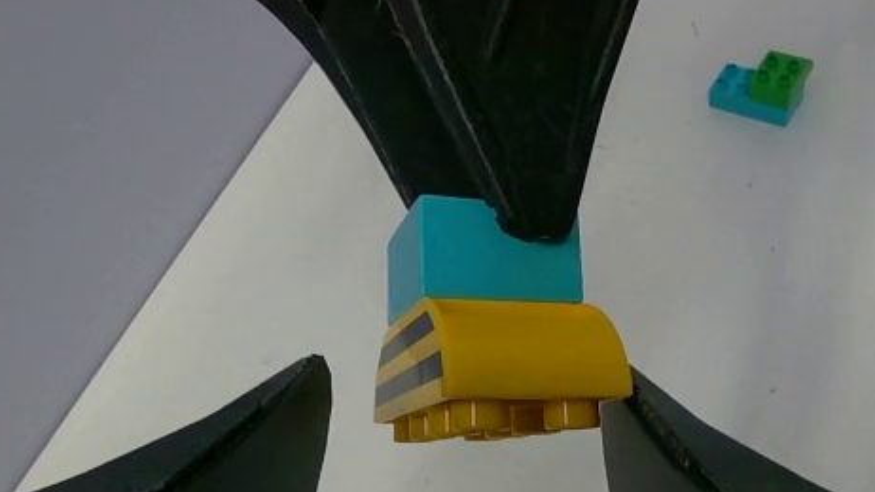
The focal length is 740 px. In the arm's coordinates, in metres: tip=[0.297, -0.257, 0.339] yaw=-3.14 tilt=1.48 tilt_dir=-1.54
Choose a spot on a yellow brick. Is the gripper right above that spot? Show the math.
Yellow brick: at (506, 360)
Going straight down, the gripper lands at: (462, 376)
Error right in the picture: about 0.016 m
Error up in the picture: about -0.012 m (measured in the arm's xy plane; from this camera angle, the point appears above the landing spot)
Picture right, in the arm's axes = (cos(yaw), sin(yaw)) = (cos(-3.14), sin(-3.14)) = (-1.000, -0.002)
Picture up, in the arm's axes = (-sin(yaw), cos(yaw)) = (0.002, -1.000)
Move = error right * picture right + error up * picture up = 0.016 * (-1.000, -0.002) + (-0.012) * (0.002, -1.000) = (-0.016, 0.012) m
Target = tip + move = (0.297, -0.257) + (-0.016, 0.012) = (0.281, -0.245) m
Length of the move = sqrt((-0.016)^2 + 0.012^2) = 0.02000 m
Lined up (within 0.02 m)? 0.02000 >= 0.02, so no
